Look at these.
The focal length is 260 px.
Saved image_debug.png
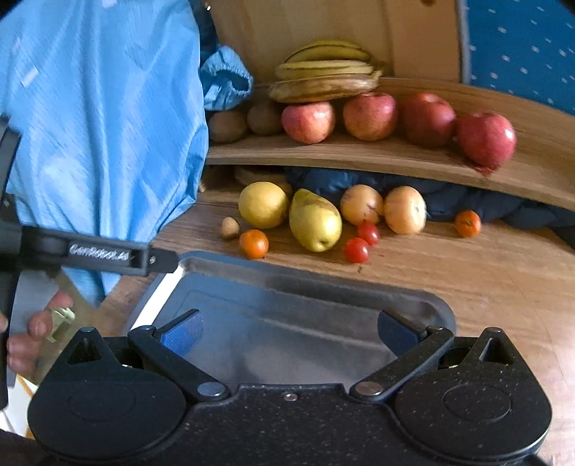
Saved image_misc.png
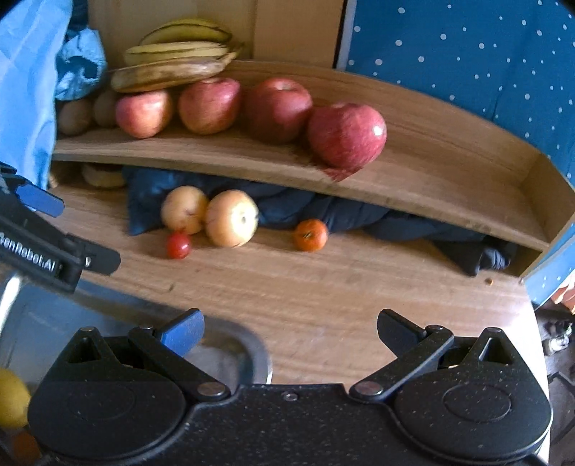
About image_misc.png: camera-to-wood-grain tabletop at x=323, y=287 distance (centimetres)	23.6
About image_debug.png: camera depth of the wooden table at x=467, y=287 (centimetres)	21.8
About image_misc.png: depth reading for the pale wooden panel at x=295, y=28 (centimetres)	21.5
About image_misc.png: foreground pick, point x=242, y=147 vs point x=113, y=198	point x=242, y=147
